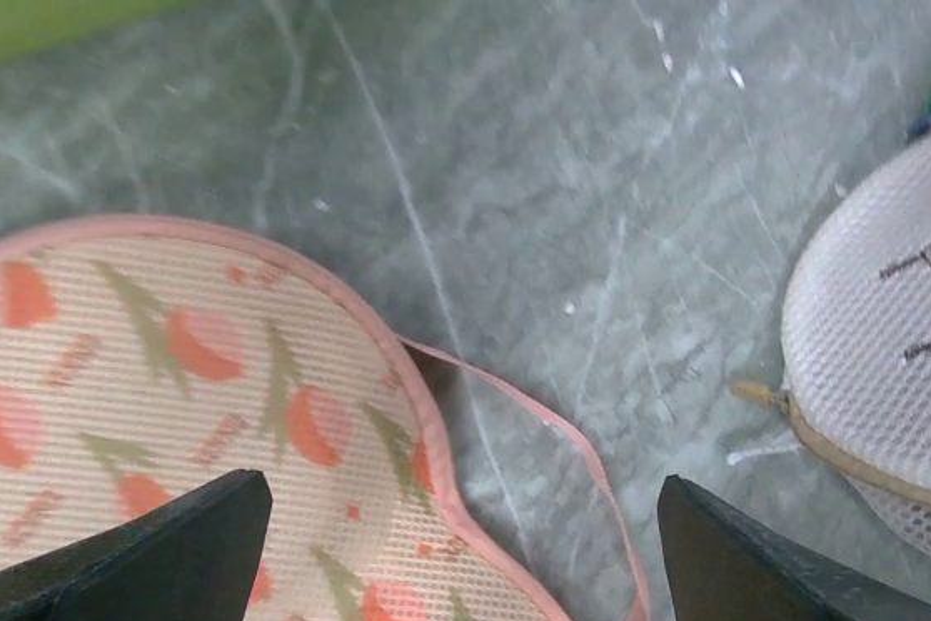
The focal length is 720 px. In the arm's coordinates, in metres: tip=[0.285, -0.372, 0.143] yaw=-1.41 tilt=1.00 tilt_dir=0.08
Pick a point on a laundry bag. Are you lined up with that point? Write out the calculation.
Laundry bag: at (130, 354)
Where the gripper would land, going straight down: (437, 487)
Gap right in the picture ≈ -0.104 m
Gap up in the picture ≈ 0.042 m
Picture right, in the arm's axes = (cos(yaw), sin(yaw)) = (cos(-1.41), sin(-1.41)) = (0.160, -0.987)
Picture up, in the arm's axes = (-sin(yaw), cos(yaw)) = (0.987, 0.160)
Move = gap right · picture right + gap up · picture up = -0.104 · (0.160, -0.987) + 0.042 · (0.987, 0.160) = (0.025, 0.109) m
Goal = tip + move = (0.285, -0.372) + (0.025, 0.109) = (0.310, -0.263) m
Length of the move = √(0.025² + 0.109²) = 0.112 m
Lined up (within 0.02 m)? 0.112 ≥ 0.02, so no
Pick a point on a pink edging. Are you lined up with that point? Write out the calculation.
Pink edging: at (105, 226)
Where the gripper would land, going straight down: (437, 487)
Gap right in the picture ≈ -0.109 m
Gap up in the picture ≈ 0.082 m
Picture right, in the arm's axes = (cos(yaw), sin(yaw)) = (cos(-1.41), sin(-1.41)) = (0.160, -0.987)
Picture up, in the arm's axes = (-sin(yaw), cos(yaw)) = (0.987, 0.160)
Move = gap right · picture right + gap up · picture up = -0.109 · (0.160, -0.987) + 0.082 · (0.987, 0.160) = (0.063, 0.121) m
Goal = tip + move = (0.285, -0.372) + (0.063, 0.121) = (0.348, -0.251) m
Length of the move = √(0.063² + 0.121²) = 0.136 m
Lined up (within 0.02 m)? 0.136 ≥ 0.02, so no
